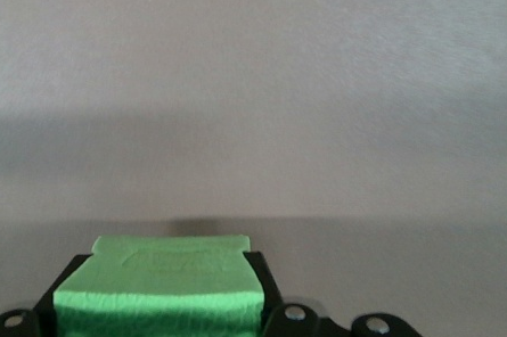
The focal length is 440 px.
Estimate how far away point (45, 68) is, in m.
0.23
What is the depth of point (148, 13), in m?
0.22
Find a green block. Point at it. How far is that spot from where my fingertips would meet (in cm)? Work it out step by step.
Where the fingertips would meet: pixel (168, 269), depth: about 16.4 cm
Green block: pixel (163, 309), depth: about 11.7 cm
Forward = object depth - fingertip depth = 11.7 - 16.4 = -4.7 cm
Right of the fingertips: about 0.2 cm
Down from the fingertips: about -0.6 cm
Straight-line distance = sqrt(forward^2 + right^2 + down^2) = sqrt((-4.7)^2 + 0.2^2 + (-0.6)^2) = 4.7 cm
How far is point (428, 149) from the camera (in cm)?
20.7
